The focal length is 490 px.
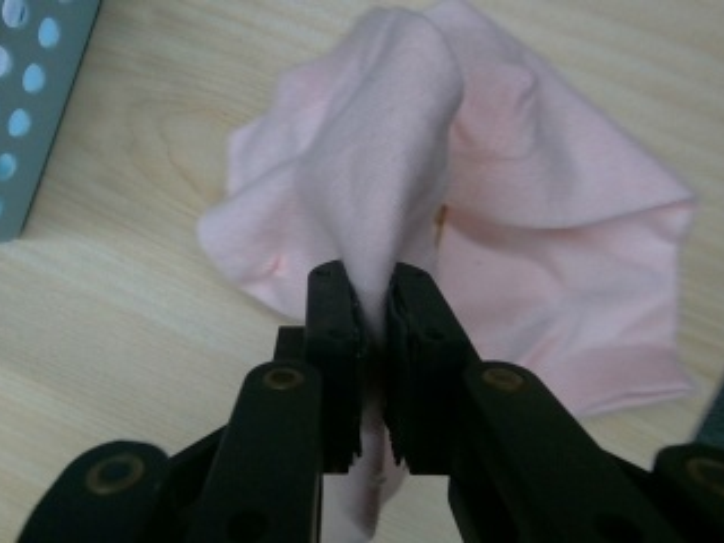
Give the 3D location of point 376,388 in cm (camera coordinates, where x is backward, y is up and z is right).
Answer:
(-9.4, -2.2, 0.3)

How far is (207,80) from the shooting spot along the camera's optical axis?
170 mm

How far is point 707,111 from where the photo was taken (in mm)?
169

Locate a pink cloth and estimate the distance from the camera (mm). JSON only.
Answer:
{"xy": [546, 216], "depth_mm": 153}

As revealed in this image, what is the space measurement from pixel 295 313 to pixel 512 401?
11.1cm

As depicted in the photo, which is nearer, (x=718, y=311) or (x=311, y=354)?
(x=311, y=354)

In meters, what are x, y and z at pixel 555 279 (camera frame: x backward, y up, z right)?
(-0.174, -0.003, 0.066)

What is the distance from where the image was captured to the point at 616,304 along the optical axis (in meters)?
0.174

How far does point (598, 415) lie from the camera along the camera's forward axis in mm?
179

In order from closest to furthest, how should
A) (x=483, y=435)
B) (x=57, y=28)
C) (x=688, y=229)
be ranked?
(x=483, y=435), (x=57, y=28), (x=688, y=229)

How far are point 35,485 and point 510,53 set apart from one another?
0.231 metres

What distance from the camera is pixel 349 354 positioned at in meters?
0.078

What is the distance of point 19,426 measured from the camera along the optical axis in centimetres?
18.1

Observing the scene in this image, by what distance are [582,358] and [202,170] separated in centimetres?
14.9

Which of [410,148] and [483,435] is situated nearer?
[483,435]

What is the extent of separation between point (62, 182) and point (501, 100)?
0.154m

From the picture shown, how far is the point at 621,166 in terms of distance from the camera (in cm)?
15.7

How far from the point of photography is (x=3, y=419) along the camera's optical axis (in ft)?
0.593
